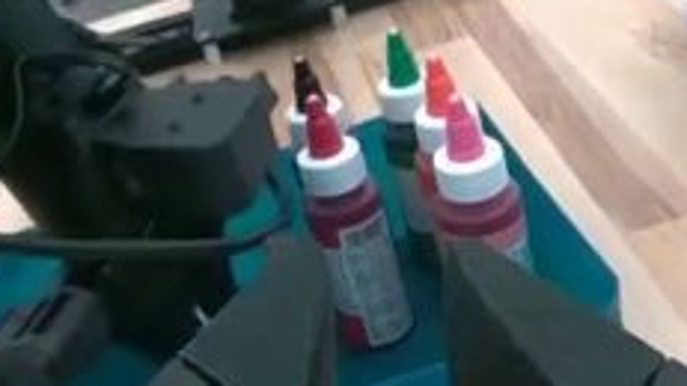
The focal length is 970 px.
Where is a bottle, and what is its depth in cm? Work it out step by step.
Pixel: (340, 191)
Endpoints: (314, 231), (383, 212)
Span in pixels = sqrt((383 - 314)^2 + (231 - 212)^2) = 72 px
Real span: about 3.0 cm
Depth = focal length * real span / span in pixels = 970 * 3.0 / 72 = 40.4 cm
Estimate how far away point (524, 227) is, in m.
0.38
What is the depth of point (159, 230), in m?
0.39
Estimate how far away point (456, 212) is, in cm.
37.4
